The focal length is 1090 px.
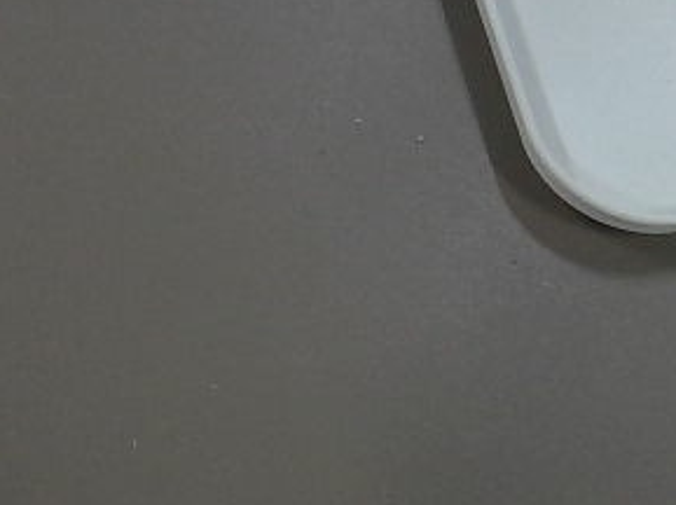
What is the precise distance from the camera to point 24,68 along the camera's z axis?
297mm

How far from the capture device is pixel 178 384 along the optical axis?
0.26 m

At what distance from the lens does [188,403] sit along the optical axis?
0.856ft

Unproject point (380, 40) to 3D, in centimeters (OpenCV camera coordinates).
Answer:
(1.2, -6.1, 31.9)

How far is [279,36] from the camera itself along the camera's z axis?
1.033 feet

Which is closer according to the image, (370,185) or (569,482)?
(569,482)

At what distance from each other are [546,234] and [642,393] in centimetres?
5.1

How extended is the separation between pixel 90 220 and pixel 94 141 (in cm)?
2.4

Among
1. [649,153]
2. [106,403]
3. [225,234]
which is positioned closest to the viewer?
[106,403]

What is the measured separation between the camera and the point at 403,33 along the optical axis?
322mm

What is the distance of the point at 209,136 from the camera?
296 mm

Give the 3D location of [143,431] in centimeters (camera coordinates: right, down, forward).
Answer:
(-4.6, 4.2, 25.6)

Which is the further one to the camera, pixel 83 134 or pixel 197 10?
pixel 197 10

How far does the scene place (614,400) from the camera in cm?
27.7

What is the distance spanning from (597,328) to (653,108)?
0.245 ft

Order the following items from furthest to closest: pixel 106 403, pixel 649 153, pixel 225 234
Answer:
1. pixel 649 153
2. pixel 225 234
3. pixel 106 403

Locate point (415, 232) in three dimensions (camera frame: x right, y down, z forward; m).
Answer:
(0.021, -0.005, 0.292)

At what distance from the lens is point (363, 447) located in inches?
10.30

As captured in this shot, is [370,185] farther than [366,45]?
No

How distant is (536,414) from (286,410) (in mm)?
64

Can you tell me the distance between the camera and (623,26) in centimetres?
33.3

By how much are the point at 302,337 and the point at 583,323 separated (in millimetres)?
75

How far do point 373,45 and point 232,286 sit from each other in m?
0.09
